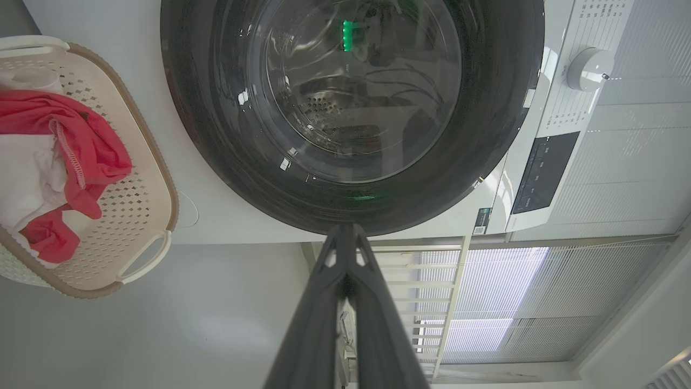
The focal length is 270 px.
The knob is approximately 5.0 cm in width.
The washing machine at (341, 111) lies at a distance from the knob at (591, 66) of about 34.7 cm.
